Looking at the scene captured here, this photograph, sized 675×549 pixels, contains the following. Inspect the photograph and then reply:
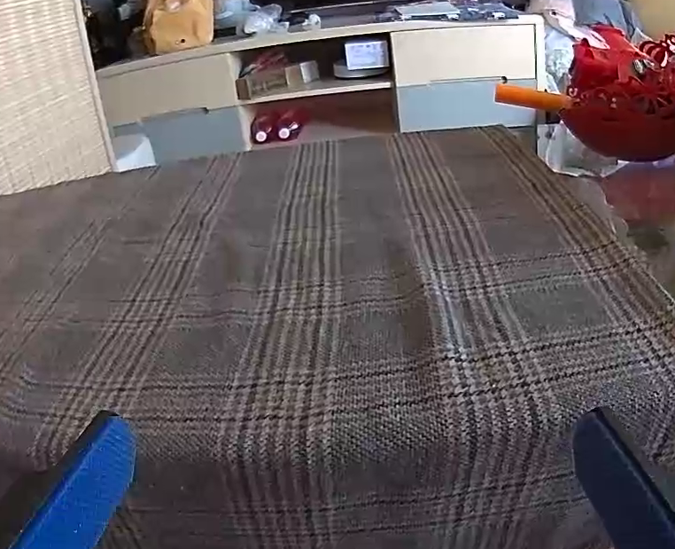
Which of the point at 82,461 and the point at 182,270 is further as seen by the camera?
the point at 182,270

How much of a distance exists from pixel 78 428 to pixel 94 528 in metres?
0.237

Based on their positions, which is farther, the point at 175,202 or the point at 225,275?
the point at 175,202

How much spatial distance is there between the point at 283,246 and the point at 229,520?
24.2 centimetres

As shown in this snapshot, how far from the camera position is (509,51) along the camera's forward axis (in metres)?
1.539

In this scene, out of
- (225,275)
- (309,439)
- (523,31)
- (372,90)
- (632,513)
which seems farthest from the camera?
(372,90)

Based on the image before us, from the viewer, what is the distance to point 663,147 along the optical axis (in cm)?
51.4

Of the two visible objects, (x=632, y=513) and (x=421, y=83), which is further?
(x=421, y=83)

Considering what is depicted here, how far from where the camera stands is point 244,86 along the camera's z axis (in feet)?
5.549

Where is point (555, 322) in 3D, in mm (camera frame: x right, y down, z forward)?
(139, 31, 328)

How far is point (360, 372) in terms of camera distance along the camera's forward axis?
315 mm

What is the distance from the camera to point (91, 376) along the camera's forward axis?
339 mm

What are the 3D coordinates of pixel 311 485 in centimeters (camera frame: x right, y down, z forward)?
(-1.4, 11.4, 27.9)

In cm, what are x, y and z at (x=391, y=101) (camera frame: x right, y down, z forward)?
(17.6, -56.0, 170.6)

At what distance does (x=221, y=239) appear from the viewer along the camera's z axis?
1.632 ft

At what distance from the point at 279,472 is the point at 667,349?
9.35 inches

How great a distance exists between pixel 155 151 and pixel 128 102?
19.5cm

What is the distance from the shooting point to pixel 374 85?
65.25 inches

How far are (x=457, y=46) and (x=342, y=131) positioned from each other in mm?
496

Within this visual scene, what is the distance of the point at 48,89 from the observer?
107.3 centimetres

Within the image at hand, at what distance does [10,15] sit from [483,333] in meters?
1.142

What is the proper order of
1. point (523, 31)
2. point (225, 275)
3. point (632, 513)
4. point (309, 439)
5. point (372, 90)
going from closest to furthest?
point (632, 513) < point (309, 439) < point (225, 275) < point (523, 31) < point (372, 90)

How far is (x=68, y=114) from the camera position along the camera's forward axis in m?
1.159
